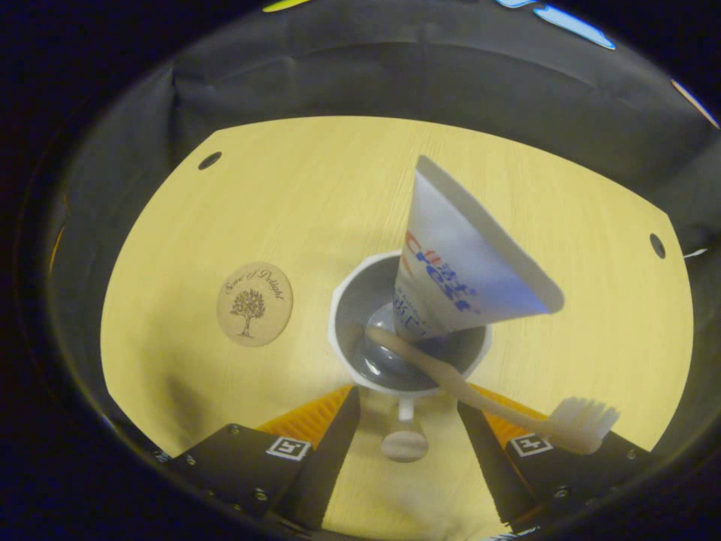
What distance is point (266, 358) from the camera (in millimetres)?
200

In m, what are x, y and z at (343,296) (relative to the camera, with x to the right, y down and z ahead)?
(-0.008, 0.014, 0.116)

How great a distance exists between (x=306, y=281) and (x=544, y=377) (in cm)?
24.9

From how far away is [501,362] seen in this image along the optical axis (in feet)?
0.554

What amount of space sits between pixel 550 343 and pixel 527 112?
1.507 feet

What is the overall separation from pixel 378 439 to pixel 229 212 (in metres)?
0.332

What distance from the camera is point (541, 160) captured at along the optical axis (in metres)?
0.262

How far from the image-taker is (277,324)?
20.9 cm

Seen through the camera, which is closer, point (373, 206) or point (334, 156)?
point (373, 206)

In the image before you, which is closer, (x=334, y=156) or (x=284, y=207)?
(x=284, y=207)

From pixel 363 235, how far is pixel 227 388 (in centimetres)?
22.8

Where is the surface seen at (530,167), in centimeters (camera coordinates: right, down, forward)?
(23.6, -17.6, 25.6)

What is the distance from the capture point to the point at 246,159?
1.081ft

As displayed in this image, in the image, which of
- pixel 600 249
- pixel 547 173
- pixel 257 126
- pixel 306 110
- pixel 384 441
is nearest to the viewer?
pixel 384 441

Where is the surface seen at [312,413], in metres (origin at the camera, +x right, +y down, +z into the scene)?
(-0.030, 0.085, 0.106)

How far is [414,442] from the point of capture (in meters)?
0.080

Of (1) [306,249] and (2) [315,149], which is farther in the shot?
(2) [315,149]

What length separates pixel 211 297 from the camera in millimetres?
233

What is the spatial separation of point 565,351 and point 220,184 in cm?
50.9

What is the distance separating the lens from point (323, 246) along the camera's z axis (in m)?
0.238

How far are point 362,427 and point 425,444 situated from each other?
0.365 feet

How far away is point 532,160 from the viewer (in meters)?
0.263

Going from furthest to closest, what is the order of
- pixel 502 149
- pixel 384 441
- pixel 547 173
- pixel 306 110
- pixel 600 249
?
pixel 306 110 → pixel 502 149 → pixel 547 173 → pixel 600 249 → pixel 384 441
